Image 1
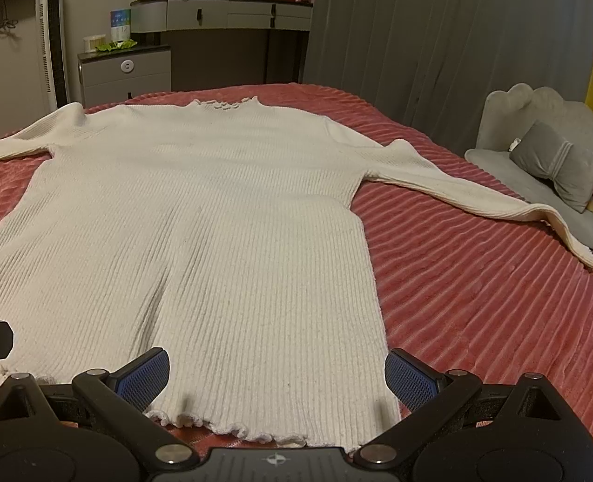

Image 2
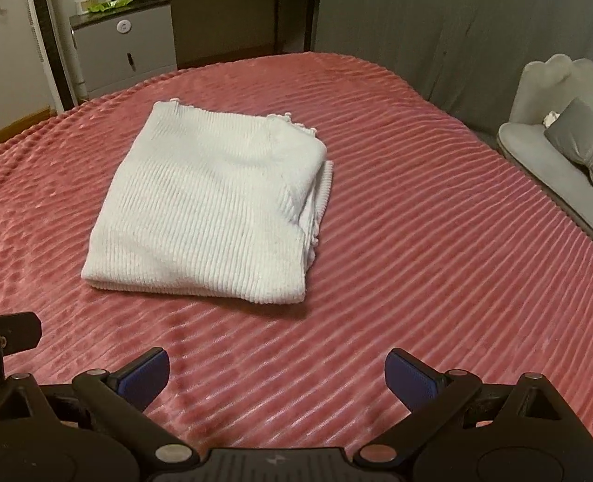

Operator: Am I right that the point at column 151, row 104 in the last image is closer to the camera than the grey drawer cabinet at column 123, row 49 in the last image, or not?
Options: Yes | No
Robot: Yes
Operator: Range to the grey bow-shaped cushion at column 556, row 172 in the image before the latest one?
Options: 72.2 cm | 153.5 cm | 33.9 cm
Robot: 72.2 cm
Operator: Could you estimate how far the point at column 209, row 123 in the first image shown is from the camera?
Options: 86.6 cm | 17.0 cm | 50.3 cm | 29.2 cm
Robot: 50.3 cm
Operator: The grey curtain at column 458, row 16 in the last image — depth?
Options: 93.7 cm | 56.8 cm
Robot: 93.7 cm
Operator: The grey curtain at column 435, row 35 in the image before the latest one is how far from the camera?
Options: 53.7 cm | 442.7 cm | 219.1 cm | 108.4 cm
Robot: 108.4 cm
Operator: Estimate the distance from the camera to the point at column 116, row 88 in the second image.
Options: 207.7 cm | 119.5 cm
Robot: 119.5 cm
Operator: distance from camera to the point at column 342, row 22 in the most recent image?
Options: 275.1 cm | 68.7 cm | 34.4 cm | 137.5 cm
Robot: 137.5 cm
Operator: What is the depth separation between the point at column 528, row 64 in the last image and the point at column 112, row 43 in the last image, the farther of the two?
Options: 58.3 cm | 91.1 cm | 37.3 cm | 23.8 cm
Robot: 37.3 cm
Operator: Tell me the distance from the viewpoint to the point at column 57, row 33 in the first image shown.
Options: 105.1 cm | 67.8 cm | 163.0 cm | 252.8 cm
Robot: 105.1 cm
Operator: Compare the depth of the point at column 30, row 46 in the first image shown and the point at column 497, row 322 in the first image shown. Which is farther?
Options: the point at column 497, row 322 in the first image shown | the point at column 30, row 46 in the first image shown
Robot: the point at column 30, row 46 in the first image shown
